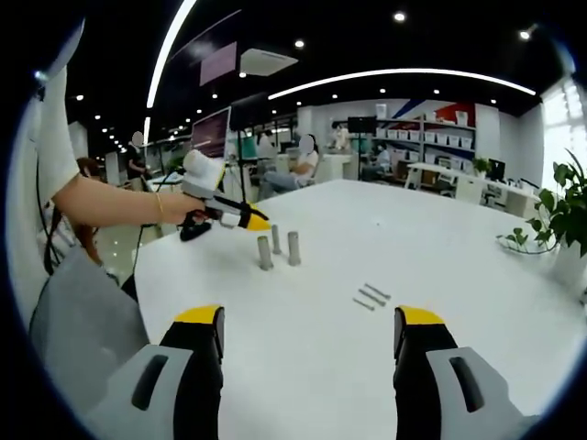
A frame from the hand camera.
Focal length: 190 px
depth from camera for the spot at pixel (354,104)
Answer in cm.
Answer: The camera sees the spot at pixel (354,104) at a depth of 496.3 cm.
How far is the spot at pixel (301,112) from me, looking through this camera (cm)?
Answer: The distance between the lens and the spot at pixel (301,112) is 574.8 cm.
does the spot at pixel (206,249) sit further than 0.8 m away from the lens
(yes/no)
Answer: no
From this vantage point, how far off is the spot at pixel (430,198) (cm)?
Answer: The spot at pixel (430,198) appears at a camera distance of 81.1 cm.
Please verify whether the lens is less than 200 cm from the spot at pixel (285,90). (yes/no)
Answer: no
